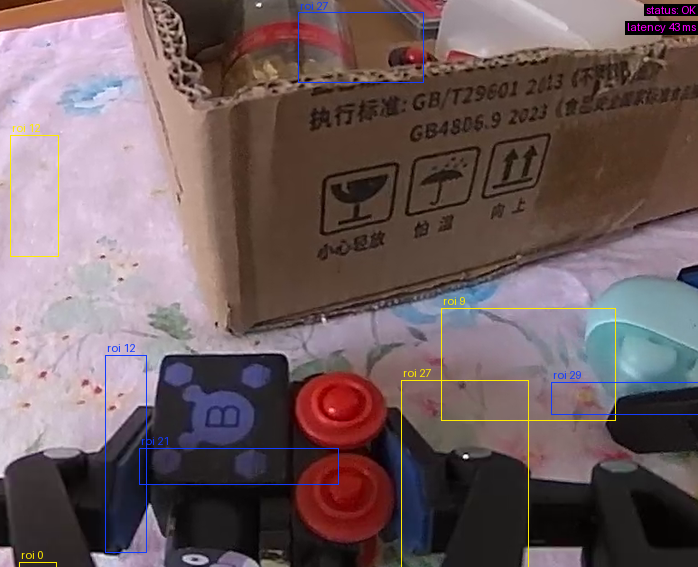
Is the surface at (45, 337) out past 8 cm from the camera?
Yes.
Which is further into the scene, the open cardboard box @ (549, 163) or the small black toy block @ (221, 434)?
The open cardboard box.
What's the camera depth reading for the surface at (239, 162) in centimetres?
14.4 cm.
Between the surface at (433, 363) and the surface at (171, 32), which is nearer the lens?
The surface at (171, 32).
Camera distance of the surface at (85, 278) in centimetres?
20.0 cm.
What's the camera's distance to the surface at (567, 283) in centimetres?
21.3 cm.
